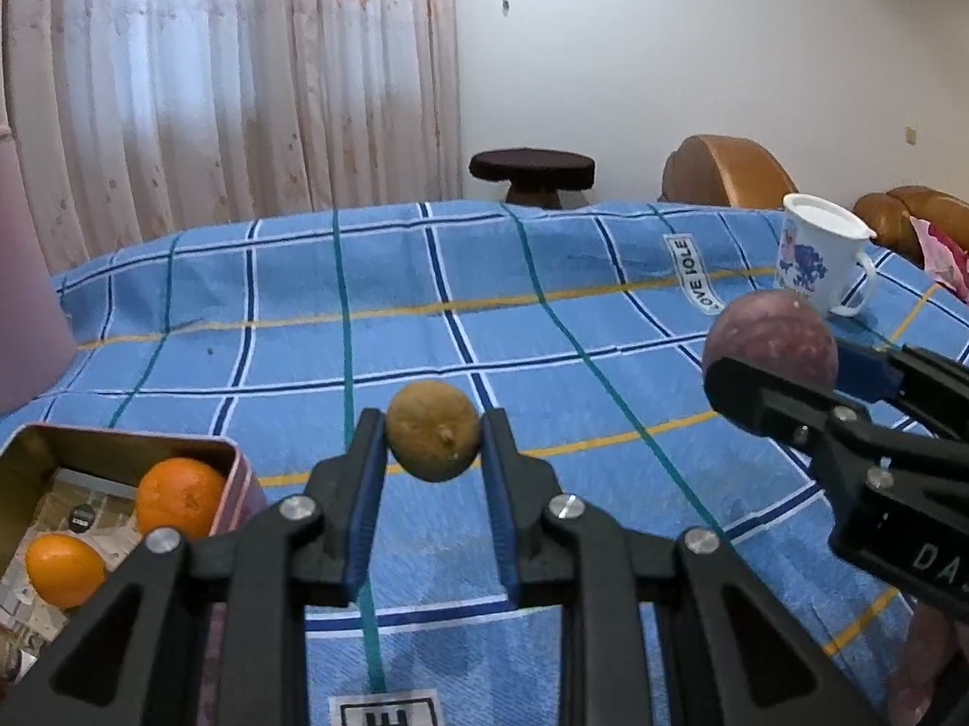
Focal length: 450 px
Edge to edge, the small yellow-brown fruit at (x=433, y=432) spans 2.4 cm.
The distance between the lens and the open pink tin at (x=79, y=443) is 16.9 cm.
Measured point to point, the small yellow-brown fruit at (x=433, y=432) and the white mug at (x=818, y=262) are 39.6 cm apart.
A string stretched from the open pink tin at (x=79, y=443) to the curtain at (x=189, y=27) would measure 116.7 cm.
